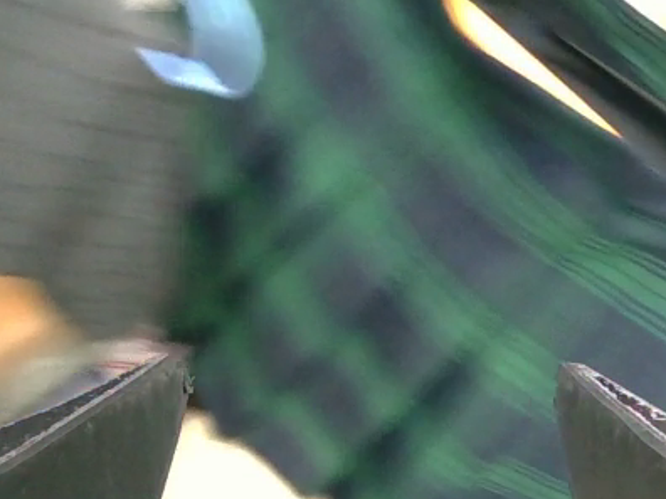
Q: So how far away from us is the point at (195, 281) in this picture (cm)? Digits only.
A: 54.7
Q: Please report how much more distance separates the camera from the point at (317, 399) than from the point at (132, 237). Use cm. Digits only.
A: 14.8
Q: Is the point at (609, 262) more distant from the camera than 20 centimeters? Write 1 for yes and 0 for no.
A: 1
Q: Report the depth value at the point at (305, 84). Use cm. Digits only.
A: 43.8
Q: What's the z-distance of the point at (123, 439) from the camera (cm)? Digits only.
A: 11.8
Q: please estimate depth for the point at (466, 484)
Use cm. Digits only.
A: 41.3
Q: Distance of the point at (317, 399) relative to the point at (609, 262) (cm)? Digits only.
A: 24.1
